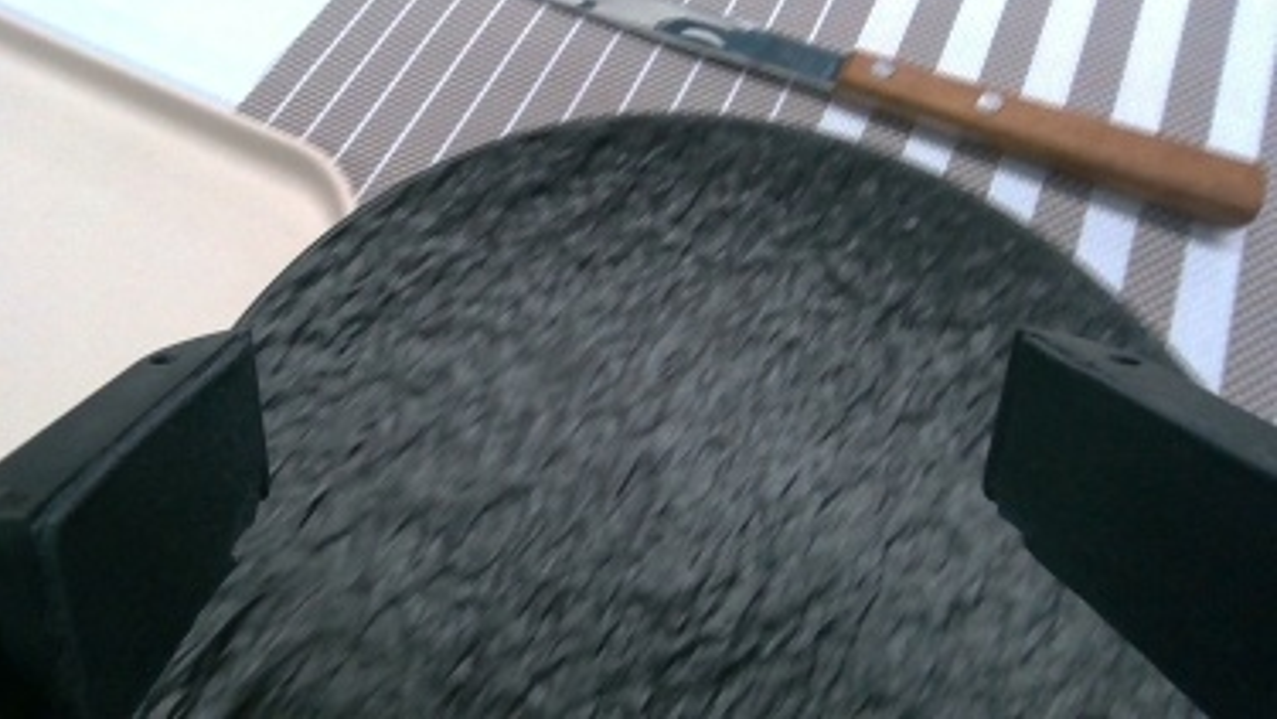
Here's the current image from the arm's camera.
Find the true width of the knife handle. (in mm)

Roughly 13 mm

